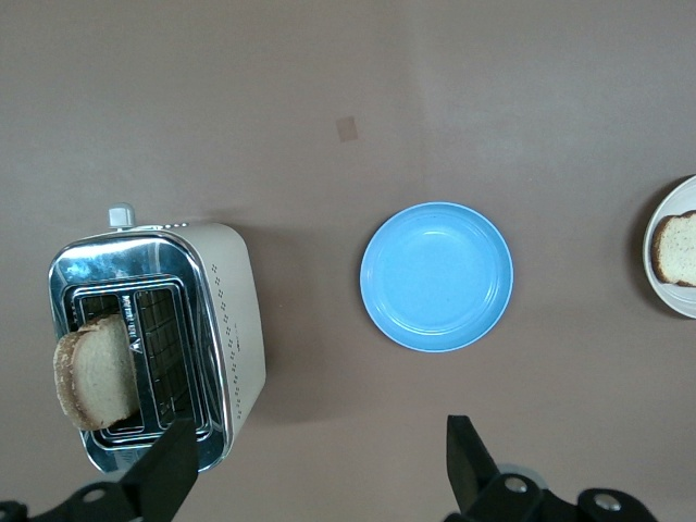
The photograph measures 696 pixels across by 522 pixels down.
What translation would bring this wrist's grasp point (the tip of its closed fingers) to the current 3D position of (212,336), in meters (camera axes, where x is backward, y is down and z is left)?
(-0.235, 0.005, 0.121)

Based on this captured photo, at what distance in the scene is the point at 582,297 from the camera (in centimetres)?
57.3

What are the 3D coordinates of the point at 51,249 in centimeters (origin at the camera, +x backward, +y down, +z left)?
(-57.0, -2.2, 40.9)

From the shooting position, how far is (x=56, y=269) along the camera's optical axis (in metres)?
0.390

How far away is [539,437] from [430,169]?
16.29 inches

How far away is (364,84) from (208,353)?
377mm

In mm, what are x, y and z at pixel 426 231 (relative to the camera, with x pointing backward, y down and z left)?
(-553, -45, -99)

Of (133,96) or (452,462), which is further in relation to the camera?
(133,96)

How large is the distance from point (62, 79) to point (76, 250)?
0.972ft

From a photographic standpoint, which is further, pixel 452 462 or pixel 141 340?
pixel 141 340

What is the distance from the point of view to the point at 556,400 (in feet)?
1.949

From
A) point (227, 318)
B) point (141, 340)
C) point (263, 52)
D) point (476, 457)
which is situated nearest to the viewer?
point (476, 457)

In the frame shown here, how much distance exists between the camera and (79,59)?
53.5cm

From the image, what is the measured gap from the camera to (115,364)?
401 millimetres

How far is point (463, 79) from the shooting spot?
53.5cm

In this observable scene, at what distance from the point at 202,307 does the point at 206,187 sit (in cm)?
22.2

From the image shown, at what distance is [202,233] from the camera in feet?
1.477

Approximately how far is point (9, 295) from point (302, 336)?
16.20 inches

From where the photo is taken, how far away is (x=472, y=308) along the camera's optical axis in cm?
56.6

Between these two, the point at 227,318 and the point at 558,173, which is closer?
the point at 227,318

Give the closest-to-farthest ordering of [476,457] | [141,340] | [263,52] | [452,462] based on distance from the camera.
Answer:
[476,457], [452,462], [141,340], [263,52]

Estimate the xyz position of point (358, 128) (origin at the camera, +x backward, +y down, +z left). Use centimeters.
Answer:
(-54.4, -17.7, -0.9)

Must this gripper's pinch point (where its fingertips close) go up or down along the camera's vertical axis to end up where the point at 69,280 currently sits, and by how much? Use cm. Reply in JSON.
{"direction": "up", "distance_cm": 4.9}

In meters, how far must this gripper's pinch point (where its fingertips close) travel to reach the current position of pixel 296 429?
0.477

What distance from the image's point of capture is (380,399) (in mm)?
596

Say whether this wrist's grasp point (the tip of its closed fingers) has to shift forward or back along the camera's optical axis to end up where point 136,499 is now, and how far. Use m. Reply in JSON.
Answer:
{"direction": "back", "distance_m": 0.054}

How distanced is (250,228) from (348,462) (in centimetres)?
36.4
